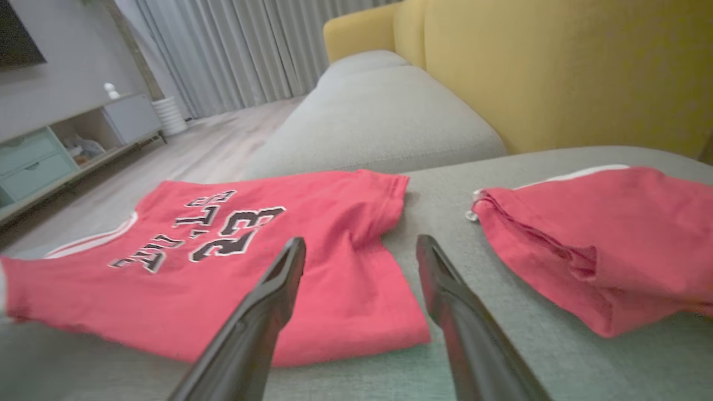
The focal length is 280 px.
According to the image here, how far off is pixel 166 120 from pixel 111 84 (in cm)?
53.2

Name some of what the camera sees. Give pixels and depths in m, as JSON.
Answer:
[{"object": "jersey", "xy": [250, 267], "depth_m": 0.225}, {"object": "red garment", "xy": [606, 239], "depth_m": 0.151}]

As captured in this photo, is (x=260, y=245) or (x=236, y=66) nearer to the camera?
(x=260, y=245)

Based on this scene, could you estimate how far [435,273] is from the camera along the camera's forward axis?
8.6 centimetres

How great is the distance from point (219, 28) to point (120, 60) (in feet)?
3.442

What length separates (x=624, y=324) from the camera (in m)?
0.126

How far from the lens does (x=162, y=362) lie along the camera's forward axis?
179mm

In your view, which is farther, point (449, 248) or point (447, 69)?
point (447, 69)

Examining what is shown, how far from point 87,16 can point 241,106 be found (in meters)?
1.542

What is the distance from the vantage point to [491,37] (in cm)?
58.6

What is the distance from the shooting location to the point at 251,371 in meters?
0.062

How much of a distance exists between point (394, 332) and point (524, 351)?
70 millimetres

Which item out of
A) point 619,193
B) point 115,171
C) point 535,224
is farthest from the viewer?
point 115,171

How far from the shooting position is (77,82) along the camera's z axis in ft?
7.014

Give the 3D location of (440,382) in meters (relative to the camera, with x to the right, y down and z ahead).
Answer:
(0.043, 0.083, 0.141)

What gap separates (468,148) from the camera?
19.43 inches

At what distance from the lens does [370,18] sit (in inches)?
87.51

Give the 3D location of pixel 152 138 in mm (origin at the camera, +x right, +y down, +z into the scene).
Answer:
(-2137, -880, 2807)
